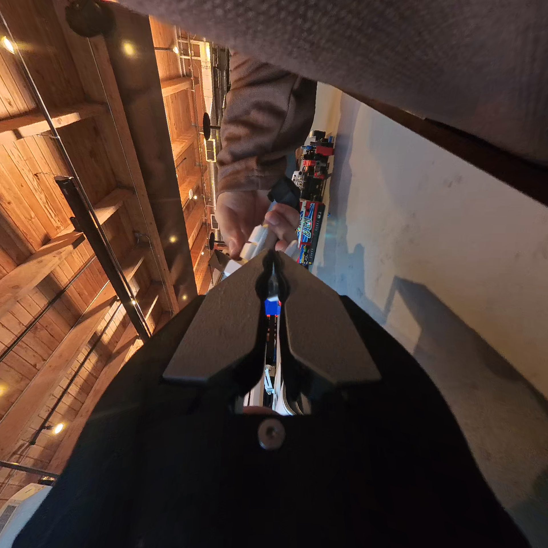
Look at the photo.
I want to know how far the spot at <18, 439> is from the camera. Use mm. 2480 millimeters
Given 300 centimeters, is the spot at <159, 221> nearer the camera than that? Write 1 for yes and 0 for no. 0
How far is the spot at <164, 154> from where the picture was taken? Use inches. 154.0 inches
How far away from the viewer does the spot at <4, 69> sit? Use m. 2.283 meters
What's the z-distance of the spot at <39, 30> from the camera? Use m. 2.537 meters
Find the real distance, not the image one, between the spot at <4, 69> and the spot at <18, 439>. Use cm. 381.7 centimeters
